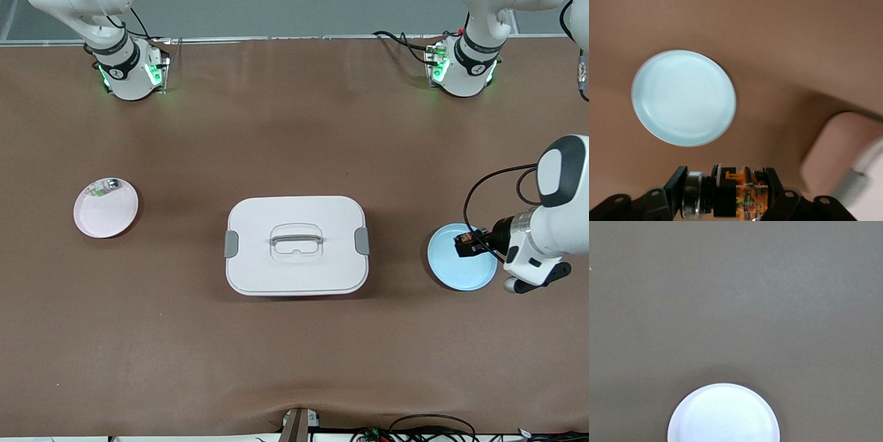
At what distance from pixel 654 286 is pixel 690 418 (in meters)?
0.224

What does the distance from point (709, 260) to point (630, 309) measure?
0.151m

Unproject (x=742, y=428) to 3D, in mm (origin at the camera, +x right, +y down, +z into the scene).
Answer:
(12, 162, 640)

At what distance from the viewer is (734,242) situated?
63.7 cm

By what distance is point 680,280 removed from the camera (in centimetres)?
63.7

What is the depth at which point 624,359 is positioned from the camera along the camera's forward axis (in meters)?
0.639

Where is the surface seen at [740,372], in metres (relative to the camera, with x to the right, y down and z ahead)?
(0.008, 0.068, 0.643)

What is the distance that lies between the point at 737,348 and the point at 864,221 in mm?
290

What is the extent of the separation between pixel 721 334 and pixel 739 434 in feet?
0.558

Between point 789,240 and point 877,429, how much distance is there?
349 millimetres

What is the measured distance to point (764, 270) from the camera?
638mm

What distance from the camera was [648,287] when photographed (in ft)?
2.088

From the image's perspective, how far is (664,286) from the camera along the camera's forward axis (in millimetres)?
637

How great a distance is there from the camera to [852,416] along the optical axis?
0.647 metres

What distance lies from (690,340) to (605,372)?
149 mm

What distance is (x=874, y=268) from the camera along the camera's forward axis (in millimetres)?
641

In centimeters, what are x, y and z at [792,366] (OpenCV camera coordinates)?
(9.3, 5.8, 64.3)

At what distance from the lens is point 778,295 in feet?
2.100
